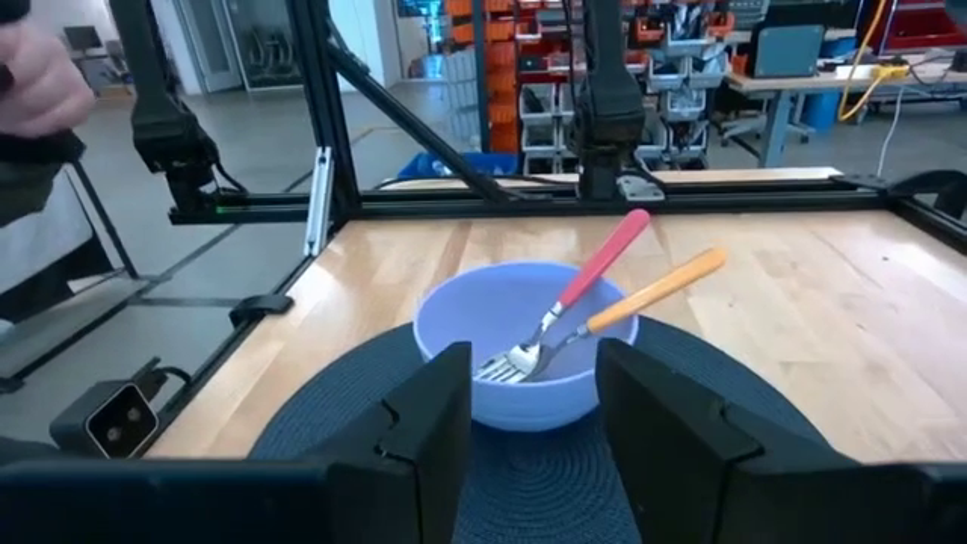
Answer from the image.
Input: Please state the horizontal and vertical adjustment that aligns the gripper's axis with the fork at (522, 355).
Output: right: 16 mm; down: 125 mm
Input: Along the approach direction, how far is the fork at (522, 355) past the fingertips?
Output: 219 mm
